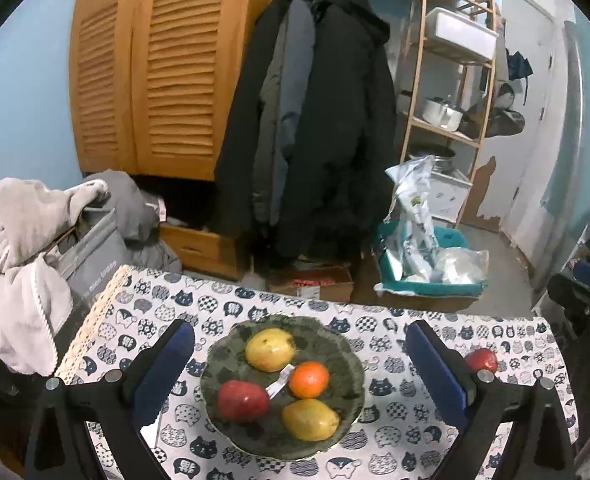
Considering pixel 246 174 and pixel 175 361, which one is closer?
pixel 175 361

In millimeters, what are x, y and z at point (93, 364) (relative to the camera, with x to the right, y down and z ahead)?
(-361, 217, 308)

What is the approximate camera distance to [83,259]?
38.6 centimetres

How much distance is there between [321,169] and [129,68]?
0.70 metres

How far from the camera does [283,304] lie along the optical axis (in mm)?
477

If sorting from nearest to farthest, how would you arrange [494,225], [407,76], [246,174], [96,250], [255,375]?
[255,375], [96,250], [246,174], [407,76], [494,225]

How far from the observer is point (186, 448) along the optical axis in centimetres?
25.1

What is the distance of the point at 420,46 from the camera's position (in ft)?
1.86

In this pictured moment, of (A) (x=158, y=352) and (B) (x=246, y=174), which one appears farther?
(B) (x=246, y=174)

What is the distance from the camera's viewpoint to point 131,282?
464 mm

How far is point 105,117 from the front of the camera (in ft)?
2.12

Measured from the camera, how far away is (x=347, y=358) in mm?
367

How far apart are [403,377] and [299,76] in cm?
64.6

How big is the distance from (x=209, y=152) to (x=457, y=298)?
843mm

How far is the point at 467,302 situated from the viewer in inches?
25.20

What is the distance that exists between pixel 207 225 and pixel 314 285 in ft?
1.50

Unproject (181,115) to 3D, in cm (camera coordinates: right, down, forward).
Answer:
(-33.3, -36.7, 63.5)

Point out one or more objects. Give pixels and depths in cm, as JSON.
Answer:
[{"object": "small white label", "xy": [280, 381], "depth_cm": 37.0}, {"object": "orange", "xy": [308, 379], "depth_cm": 32.3}, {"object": "red apple", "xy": [242, 399], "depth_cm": 28.4}, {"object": "yellow pear", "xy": [270, 349], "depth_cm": 35.5}]
